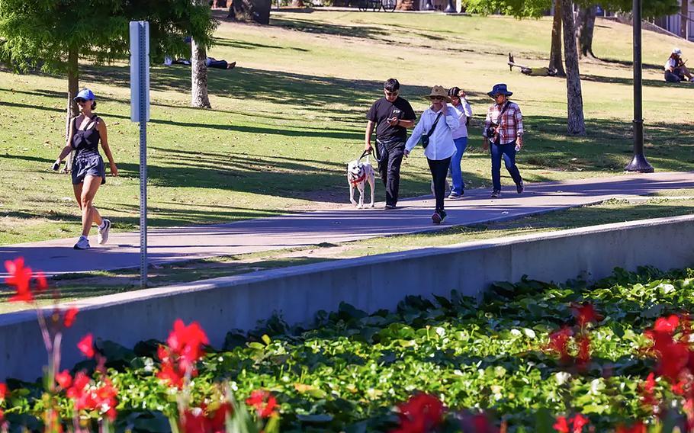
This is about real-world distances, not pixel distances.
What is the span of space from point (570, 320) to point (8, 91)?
1620 inches

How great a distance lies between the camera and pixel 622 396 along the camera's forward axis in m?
13.7

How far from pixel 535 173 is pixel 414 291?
90.3ft

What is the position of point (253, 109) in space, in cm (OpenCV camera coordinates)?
(-260, -298, 6531)

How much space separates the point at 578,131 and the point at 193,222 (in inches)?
1189

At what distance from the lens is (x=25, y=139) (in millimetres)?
46687

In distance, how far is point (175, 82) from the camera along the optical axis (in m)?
73.1

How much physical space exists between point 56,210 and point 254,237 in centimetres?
497

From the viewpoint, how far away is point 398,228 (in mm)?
29875

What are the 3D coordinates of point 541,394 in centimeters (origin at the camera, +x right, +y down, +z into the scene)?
(115, 105, 1388)

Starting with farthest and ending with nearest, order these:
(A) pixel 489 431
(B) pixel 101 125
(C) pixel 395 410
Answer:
(B) pixel 101 125 > (C) pixel 395 410 > (A) pixel 489 431

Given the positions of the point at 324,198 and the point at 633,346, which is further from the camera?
the point at 324,198

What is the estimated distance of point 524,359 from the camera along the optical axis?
1578 cm

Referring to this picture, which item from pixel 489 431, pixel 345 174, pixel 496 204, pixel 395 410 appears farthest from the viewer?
pixel 345 174

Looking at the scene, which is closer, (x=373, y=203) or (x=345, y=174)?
(x=373, y=203)

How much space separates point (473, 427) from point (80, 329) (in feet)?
25.4

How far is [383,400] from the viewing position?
538 inches

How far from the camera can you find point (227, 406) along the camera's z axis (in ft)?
26.7

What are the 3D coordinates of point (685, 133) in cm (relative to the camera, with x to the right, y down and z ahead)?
(902, -221, 6269)

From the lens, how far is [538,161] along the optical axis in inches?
1994

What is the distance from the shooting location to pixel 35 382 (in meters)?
14.2

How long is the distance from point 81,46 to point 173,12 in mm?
1731

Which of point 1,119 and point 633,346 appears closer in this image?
point 633,346
